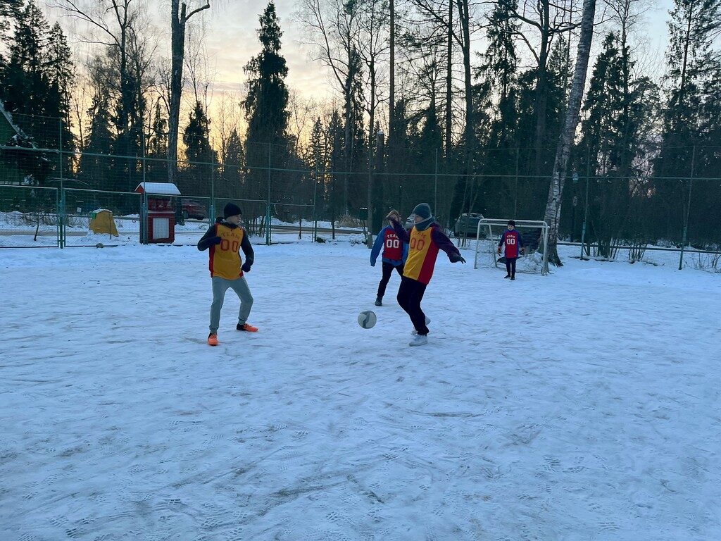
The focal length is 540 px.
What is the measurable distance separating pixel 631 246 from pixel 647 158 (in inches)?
160

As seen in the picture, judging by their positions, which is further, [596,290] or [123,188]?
[123,188]

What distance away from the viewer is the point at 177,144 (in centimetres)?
2509

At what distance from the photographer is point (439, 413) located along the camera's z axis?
14.6ft

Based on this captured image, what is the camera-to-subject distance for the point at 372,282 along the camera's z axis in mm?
12930

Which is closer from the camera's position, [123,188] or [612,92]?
[123,188]

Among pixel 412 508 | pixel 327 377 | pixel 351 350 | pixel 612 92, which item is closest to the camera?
pixel 412 508

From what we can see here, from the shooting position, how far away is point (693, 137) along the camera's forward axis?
2673 centimetres

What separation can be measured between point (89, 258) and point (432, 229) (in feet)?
40.5

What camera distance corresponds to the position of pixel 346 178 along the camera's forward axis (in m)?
27.9

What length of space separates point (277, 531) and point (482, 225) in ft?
54.8

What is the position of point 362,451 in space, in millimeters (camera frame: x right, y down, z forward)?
(12, 1236, 3672)

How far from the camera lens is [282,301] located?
9.80 meters

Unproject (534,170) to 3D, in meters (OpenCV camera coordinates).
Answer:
(7.47, -4.30, 23.09)

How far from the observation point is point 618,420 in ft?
14.5

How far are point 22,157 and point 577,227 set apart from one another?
20.9m

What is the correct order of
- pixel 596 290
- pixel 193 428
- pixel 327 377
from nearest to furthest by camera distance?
pixel 193 428 < pixel 327 377 < pixel 596 290

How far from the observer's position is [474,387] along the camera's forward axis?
5141 millimetres

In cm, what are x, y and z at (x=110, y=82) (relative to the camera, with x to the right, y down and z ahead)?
(-1620, -1222, 3497)

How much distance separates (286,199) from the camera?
23.6 meters

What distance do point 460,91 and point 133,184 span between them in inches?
683

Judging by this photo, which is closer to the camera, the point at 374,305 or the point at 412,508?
the point at 412,508

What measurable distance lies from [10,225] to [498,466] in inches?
929
